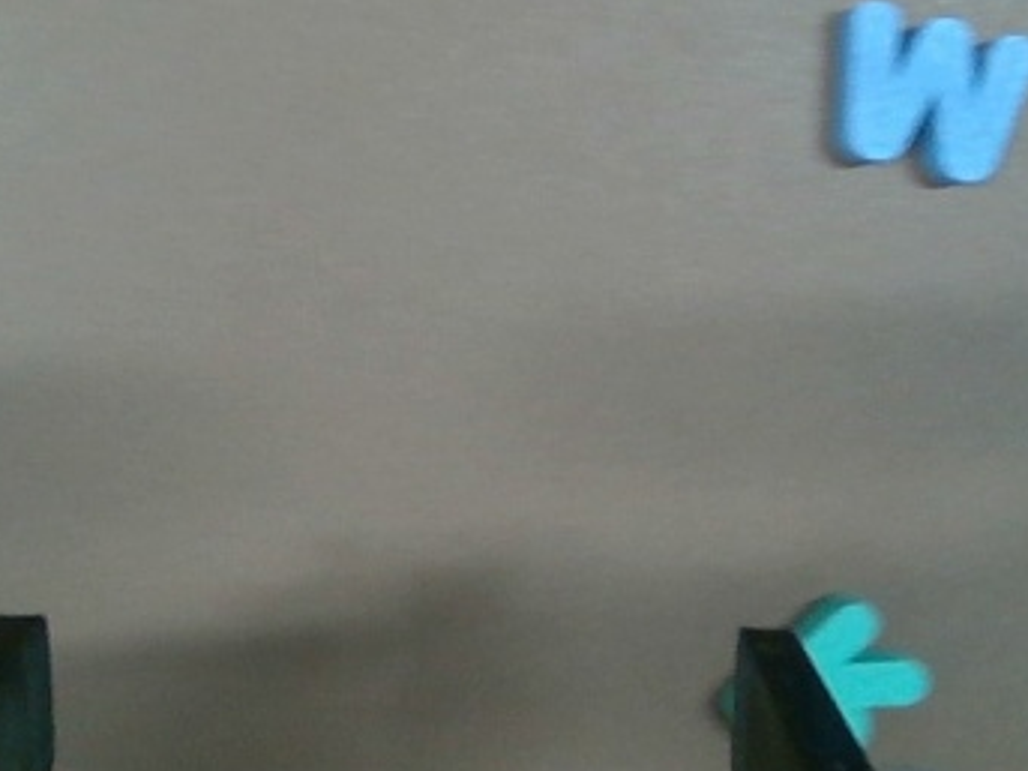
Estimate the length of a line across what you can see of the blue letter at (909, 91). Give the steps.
True size ≈ 3.7 cm
Edge pixels: (842, 75), (1017, 117)
Size in pixels = sqrt((1017 - 842)^2 + (117 - 75)^2) = 180 px
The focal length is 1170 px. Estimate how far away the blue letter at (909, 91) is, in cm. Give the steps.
Distance from the camera = focal length * true size / size in pixels = 1170 * 3.7 / 180 = 24.1 cm
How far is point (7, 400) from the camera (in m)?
0.22
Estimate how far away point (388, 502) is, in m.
0.23
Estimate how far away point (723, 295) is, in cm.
23.2
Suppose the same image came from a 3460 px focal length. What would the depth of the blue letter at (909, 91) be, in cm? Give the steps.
Distance from the camera = focal length * true size / size in pixels = 3460 * 3.7 / 180 = 71.1 cm
